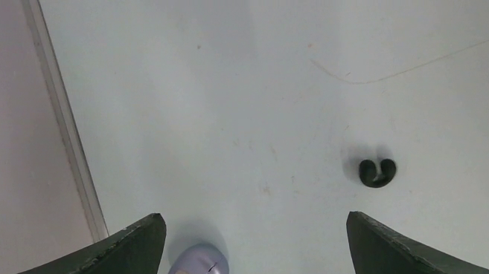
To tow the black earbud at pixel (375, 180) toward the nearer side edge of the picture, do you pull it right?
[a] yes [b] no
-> [a] yes
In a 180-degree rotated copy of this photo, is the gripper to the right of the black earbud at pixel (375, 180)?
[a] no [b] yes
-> [b] yes
